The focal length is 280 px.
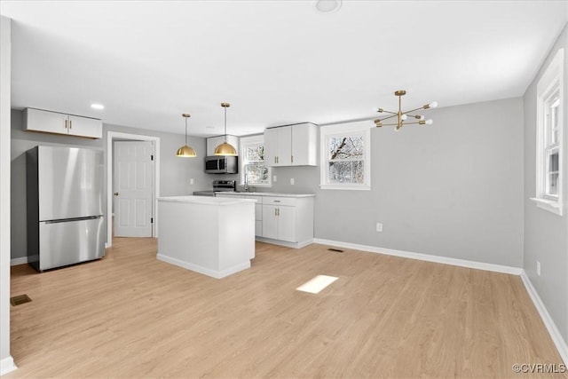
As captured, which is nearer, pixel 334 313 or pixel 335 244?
pixel 334 313

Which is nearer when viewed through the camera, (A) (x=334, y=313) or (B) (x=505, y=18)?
(B) (x=505, y=18)

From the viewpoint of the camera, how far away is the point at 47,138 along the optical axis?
4.49m

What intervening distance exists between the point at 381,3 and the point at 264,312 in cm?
256

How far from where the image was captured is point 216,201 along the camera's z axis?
386cm

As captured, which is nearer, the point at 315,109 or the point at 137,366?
the point at 137,366

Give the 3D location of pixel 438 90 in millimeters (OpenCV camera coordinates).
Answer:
(1846, -1174, 3387)

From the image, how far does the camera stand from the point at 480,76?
2.94 metres

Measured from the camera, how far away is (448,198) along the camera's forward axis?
408 centimetres

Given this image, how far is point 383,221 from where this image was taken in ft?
15.4

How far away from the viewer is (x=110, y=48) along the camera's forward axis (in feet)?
7.75

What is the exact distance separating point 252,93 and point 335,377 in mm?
3052

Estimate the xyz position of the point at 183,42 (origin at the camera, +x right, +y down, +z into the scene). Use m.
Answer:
(-0.80, -1.17, 2.26)

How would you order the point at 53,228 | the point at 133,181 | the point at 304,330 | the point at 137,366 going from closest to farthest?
the point at 137,366
the point at 304,330
the point at 53,228
the point at 133,181

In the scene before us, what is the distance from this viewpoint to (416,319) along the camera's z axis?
2498mm

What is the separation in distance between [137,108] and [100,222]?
1822 mm

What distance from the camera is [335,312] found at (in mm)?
2609

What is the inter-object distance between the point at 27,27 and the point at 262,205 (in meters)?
4.07

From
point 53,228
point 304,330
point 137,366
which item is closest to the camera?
point 137,366

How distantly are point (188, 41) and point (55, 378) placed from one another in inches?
97.1

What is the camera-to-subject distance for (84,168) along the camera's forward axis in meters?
4.15

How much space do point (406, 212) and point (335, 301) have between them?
226 centimetres

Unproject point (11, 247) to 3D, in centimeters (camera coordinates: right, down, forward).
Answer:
(-402, 85, 420)
